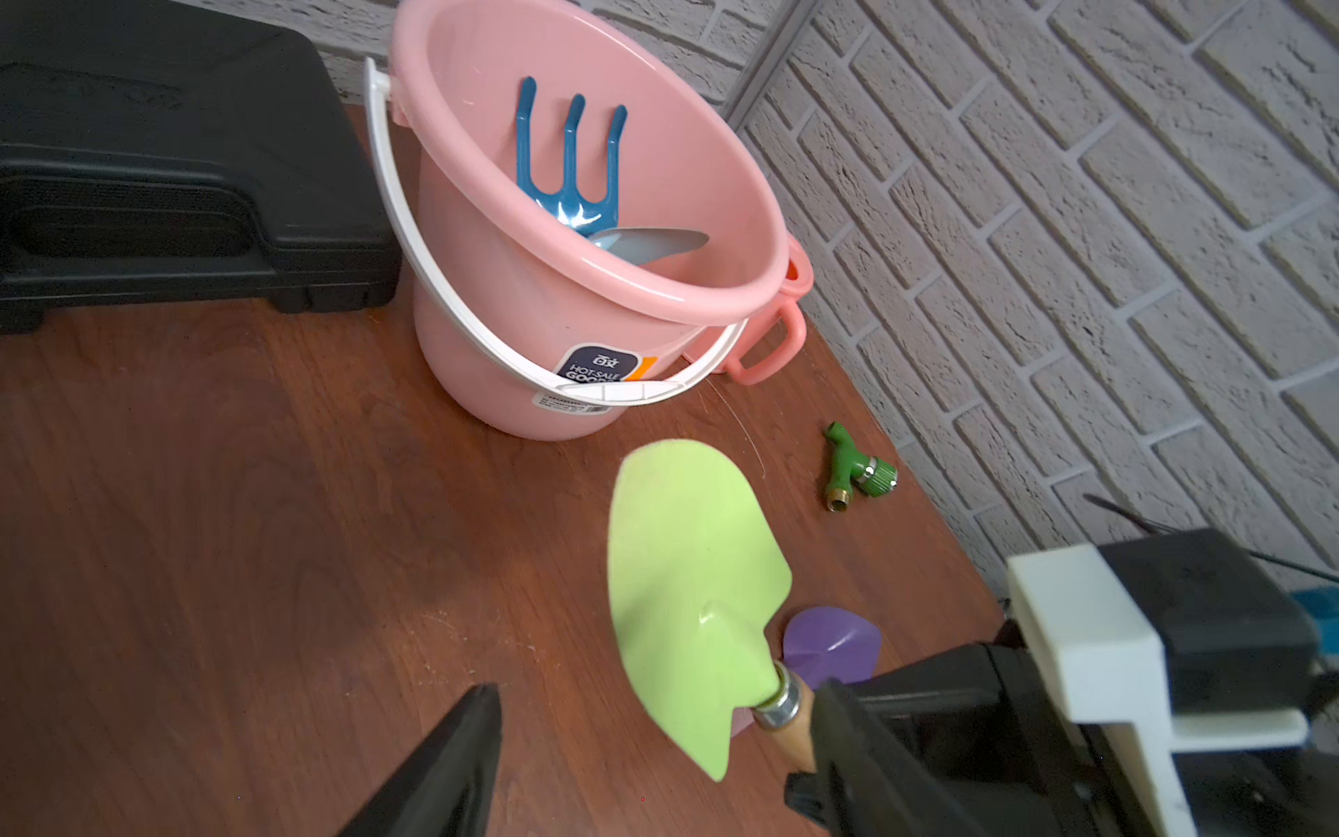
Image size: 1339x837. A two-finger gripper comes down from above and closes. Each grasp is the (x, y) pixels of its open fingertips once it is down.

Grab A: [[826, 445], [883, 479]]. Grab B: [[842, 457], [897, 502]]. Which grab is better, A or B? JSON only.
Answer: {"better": "A", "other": "finger_hits_object"}

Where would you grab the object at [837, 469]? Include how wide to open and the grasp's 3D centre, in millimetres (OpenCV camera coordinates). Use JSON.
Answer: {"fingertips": [[827, 455], [883, 504]], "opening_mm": 86, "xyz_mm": [215, 53, 515]}

